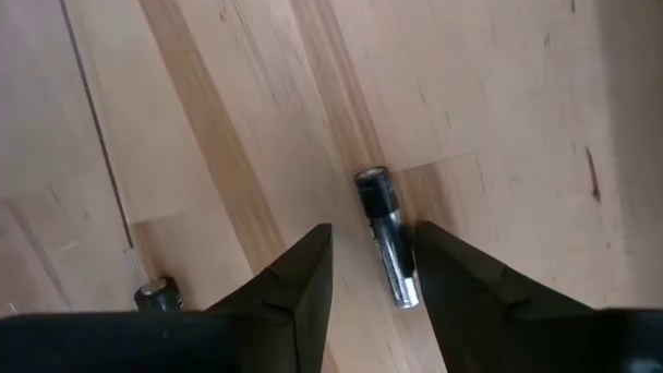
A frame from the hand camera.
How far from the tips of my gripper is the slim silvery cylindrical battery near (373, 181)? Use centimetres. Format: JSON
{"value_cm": 2.1}
